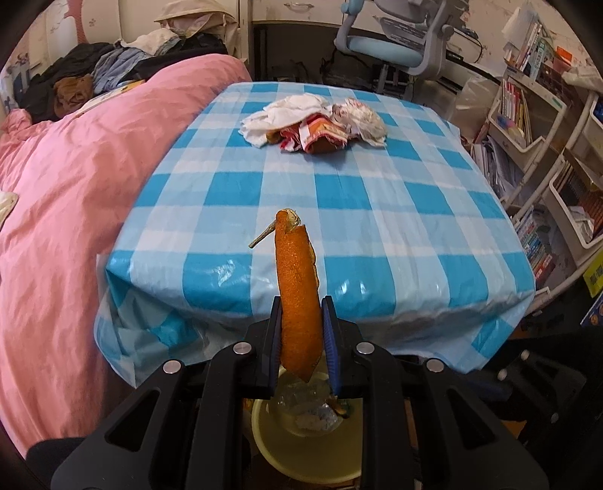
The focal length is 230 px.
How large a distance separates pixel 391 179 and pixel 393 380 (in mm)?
251

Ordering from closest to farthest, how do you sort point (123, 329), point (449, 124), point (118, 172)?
point (123, 329)
point (118, 172)
point (449, 124)

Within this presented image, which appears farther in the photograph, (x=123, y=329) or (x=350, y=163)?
(x=350, y=163)

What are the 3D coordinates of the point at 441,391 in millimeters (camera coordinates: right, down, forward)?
(45, 46, 53)

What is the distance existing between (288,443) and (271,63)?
6.254 feet

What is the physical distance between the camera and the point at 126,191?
8.31 inches

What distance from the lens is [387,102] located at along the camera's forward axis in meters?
0.425

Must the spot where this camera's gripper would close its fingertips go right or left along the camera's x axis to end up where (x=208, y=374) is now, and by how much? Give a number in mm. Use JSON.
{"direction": "left", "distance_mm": 28}

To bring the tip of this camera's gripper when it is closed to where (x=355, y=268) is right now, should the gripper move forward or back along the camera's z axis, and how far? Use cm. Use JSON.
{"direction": "forward", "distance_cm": 5.5}

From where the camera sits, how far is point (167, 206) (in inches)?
8.28

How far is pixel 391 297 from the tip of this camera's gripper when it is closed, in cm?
8.5

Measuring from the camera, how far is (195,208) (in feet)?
0.694

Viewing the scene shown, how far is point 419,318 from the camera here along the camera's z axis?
180 millimetres

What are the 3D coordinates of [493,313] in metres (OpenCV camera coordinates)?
(0.234, 0.082, 0.199)

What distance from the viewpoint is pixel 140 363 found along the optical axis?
154mm

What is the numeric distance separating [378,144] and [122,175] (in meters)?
0.344

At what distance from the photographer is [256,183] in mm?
239

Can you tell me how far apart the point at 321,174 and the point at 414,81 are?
47.37 inches

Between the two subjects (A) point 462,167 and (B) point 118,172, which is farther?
(A) point 462,167

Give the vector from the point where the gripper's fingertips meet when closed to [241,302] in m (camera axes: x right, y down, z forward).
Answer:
(-0.045, 0.009, 0.041)

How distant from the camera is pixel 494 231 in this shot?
8.89 inches

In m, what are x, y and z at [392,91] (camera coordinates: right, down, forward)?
(0.578, -0.962, 1.129)

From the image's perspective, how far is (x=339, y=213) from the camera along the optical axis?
0.222m

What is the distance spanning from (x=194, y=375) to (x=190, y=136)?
33.0 cm

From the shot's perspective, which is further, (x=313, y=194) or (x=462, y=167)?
(x=462, y=167)

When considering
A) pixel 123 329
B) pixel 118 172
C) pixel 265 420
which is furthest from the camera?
pixel 265 420

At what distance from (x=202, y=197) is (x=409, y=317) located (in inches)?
9.00
